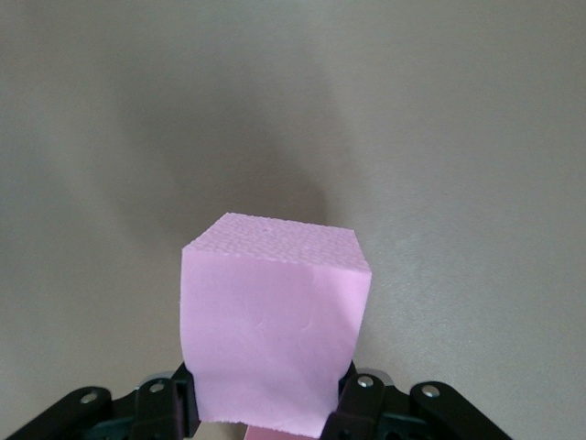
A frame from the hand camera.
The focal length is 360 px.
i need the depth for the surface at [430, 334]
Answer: 21.9 centimeters
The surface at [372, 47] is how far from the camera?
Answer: 20.3 centimeters
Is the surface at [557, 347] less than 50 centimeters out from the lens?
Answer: yes
